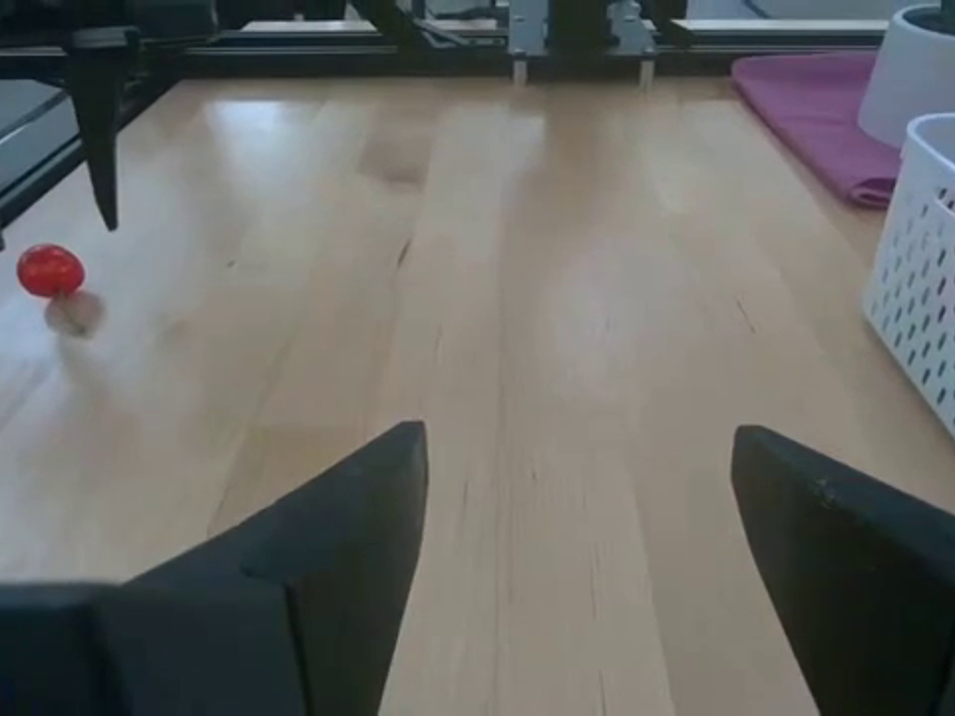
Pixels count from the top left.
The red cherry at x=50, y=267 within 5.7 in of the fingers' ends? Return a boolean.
false
